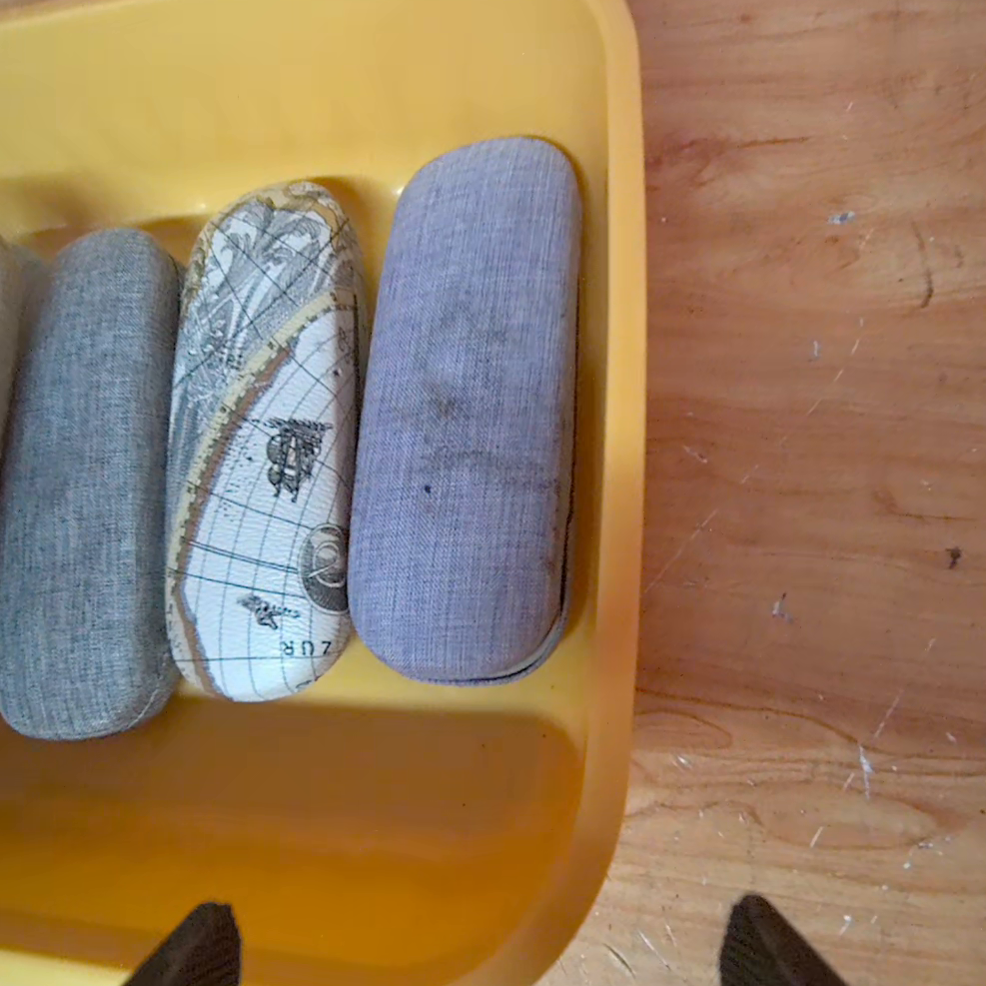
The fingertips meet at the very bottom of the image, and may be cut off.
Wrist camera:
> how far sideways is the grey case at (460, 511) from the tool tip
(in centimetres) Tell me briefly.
Best guess: 0.8 centimeters left.
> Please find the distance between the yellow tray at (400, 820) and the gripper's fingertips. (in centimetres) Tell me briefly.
11.1 centimeters, roughly.
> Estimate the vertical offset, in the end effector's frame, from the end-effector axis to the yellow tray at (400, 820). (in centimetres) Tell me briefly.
Move the gripper 6.7 centimeters down.
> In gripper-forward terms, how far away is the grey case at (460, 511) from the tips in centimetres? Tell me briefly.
Still 10.1 centimeters.
